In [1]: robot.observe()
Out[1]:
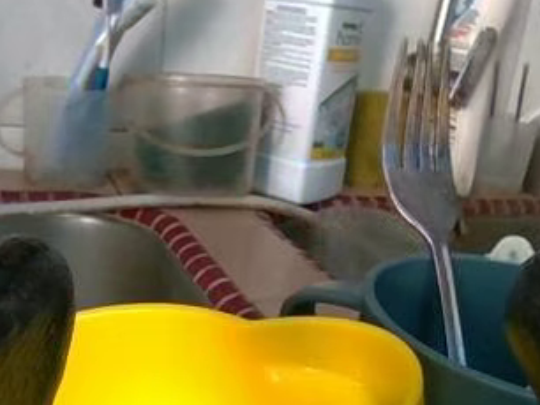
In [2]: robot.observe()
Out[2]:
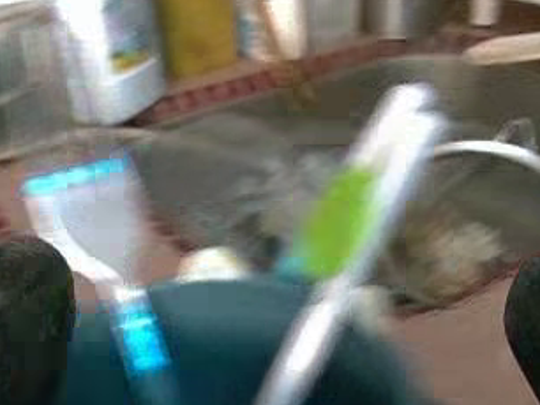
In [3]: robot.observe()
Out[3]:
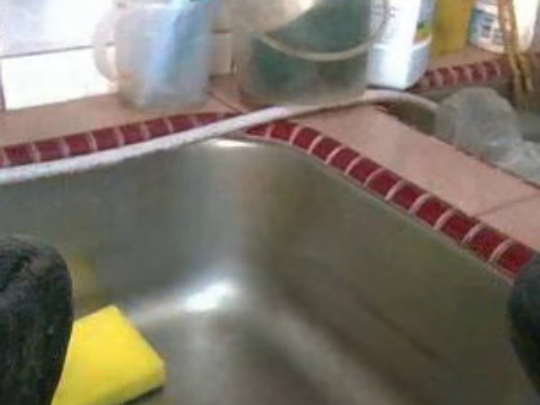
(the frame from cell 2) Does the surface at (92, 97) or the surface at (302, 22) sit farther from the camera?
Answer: surface at (302, 22)
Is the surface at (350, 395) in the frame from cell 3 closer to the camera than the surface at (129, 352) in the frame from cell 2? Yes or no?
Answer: no
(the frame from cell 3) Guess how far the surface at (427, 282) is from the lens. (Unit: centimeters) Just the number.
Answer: 41.3
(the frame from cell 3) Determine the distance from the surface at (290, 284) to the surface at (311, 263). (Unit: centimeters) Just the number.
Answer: 3.1
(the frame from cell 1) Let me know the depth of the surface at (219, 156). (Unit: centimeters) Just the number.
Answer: 52.6
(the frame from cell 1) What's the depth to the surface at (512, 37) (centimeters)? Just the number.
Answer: 74.4
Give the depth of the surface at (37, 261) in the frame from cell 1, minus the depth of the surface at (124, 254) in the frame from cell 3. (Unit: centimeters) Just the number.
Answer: -39.8
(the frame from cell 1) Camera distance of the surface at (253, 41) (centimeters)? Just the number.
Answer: 63.6
